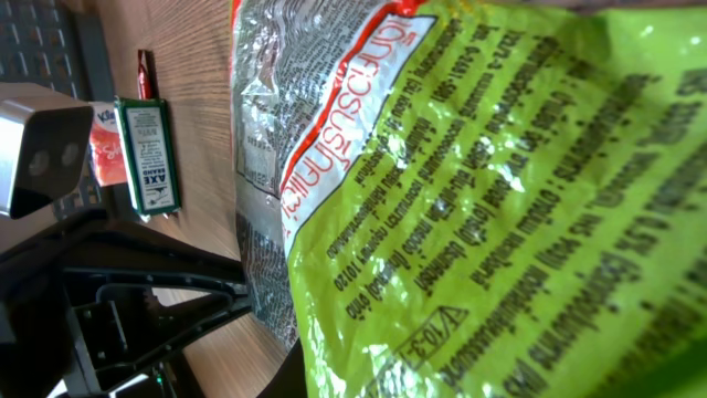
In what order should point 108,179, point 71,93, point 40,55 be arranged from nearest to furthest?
1. point 108,179
2. point 40,55
3. point 71,93

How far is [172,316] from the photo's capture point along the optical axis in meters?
0.17

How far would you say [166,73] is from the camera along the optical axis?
268mm

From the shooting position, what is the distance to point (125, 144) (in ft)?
0.91

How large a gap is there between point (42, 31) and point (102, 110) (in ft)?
0.86

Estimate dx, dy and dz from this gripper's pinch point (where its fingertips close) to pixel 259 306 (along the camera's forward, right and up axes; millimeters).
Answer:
(60, -39, -12)

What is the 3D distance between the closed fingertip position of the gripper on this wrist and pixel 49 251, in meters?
0.13

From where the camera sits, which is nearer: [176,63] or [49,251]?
[49,251]

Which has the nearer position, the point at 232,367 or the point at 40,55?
the point at 232,367

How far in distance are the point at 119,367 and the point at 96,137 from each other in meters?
0.24

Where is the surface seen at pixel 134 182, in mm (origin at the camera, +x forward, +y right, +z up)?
(287, -174, 12)

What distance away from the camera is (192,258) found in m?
0.17

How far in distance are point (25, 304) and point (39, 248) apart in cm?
3.1

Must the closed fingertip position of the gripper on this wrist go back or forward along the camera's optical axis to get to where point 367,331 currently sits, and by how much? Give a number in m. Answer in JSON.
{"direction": "back", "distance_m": 0.033}

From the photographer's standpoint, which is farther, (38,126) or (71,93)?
(71,93)

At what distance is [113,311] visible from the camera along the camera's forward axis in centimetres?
15.0

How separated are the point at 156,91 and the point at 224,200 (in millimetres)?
156

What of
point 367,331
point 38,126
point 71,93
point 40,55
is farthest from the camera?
point 71,93

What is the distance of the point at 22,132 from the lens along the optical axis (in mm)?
123

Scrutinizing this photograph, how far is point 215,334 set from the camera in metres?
0.32

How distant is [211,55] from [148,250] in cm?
10.4

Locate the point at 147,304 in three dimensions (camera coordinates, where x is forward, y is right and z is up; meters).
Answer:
(0.174, -0.099, -0.052)

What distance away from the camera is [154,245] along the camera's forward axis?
6.38 inches

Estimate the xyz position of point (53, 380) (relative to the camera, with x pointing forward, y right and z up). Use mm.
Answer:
(144, -120, -74)

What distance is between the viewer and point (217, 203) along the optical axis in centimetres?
23.3

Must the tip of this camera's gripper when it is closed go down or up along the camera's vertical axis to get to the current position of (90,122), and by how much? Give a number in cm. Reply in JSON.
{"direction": "up", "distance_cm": 6.9}
